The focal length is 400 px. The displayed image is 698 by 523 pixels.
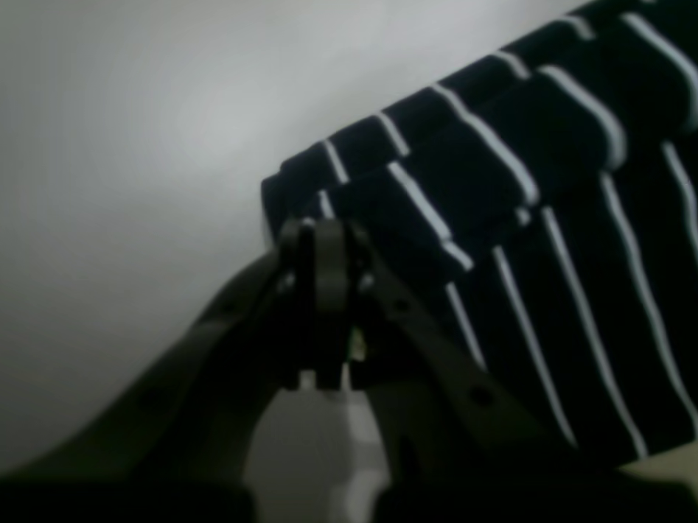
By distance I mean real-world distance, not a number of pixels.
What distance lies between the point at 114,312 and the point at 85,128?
106mm

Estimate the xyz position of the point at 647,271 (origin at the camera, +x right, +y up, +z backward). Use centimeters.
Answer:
(13.5, -0.5, -19.0)

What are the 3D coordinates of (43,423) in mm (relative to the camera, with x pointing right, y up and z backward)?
(-202, -108, -248)

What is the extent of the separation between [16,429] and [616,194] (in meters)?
0.378

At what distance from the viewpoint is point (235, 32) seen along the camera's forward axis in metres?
0.195

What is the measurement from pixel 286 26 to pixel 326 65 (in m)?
0.028

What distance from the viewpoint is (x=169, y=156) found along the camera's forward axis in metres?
0.208

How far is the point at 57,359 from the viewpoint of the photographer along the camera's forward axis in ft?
0.782

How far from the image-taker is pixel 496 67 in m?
0.184

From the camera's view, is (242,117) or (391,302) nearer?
(391,302)

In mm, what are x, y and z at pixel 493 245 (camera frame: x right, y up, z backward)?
(66, 7, -191)

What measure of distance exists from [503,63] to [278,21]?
106mm

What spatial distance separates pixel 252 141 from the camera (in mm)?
200

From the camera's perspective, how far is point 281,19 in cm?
19.2

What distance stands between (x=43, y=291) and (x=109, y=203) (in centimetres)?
7.5

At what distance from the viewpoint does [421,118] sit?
0.189m

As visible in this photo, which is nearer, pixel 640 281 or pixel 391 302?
pixel 391 302

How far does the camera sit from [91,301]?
228 mm

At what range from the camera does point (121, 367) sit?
9.14 inches

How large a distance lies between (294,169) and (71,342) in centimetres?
17.8
